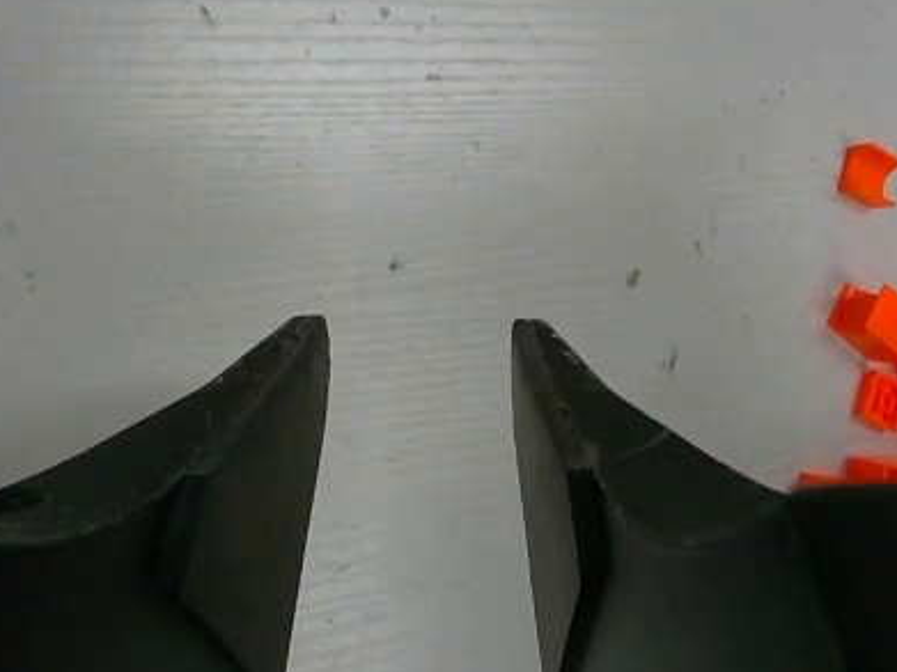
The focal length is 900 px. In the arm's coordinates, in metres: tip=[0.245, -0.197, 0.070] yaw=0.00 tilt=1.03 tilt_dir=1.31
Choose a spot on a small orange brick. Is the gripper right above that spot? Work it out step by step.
Small orange brick: pixel (882, 397)
Spot straight below the gripper: (323, 331)
Error right in the picture ≈ 0.180 m
Error up in the picture ≈ -0.023 m
Picture right, in the arm's axes = (cos(yaw), sin(yaw)) = (cos(0.00), sin(0.00)) = (1.000, 0.000)
Picture up, in the arm's axes = (-sin(yaw), cos(yaw)) = (0.000, 1.000)
Move = error right · picture right + error up · picture up = 0.180 · (1.000, 0.000) + (-0.023) · (0.000, 1.000) = (0.180, -0.023) m
Target = tip + move = (0.245, -0.197) + (0.180, -0.023) = (0.425, -0.220) m
Length of the move = √(0.180² + (-0.023)²) = 0.181 m
Lined up (within 0.02 m)? 0.181 ≥ 0.02, so no
